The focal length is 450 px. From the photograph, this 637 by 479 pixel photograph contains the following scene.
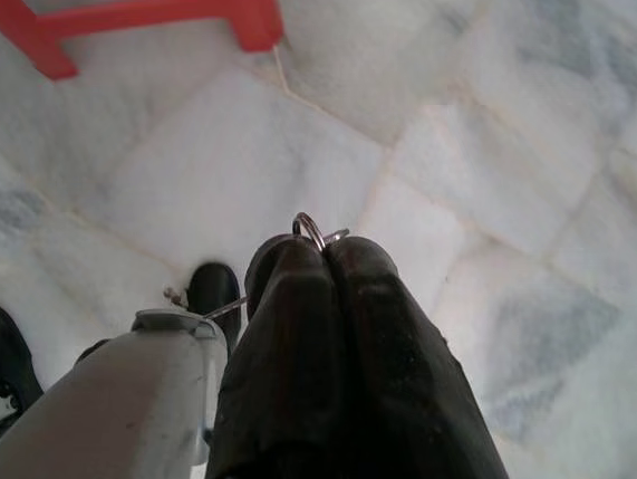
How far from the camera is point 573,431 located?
68.2cm

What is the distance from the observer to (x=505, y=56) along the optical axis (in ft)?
2.110

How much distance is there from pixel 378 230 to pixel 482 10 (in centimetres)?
34.9

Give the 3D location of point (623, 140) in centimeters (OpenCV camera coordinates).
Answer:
(44.6, -14.6, 66.5)

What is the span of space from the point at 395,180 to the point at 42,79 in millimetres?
507

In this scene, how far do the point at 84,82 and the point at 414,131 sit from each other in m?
0.464

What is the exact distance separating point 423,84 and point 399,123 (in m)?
0.065

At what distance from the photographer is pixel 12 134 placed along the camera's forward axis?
0.594 metres

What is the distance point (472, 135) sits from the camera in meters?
0.645

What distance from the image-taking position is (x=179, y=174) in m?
0.613

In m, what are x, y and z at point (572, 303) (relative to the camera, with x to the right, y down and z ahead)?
(0.372, 0.093, 0.671)

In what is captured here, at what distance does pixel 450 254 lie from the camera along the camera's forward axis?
0.652 meters

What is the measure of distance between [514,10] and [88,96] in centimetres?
61.5

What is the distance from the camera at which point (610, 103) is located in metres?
0.660

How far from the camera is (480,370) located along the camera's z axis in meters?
0.666

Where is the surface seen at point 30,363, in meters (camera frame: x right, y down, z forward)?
(-0.395, 0.170, 0.605)

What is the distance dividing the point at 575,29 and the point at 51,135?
758 mm

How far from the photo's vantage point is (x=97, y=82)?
0.597m
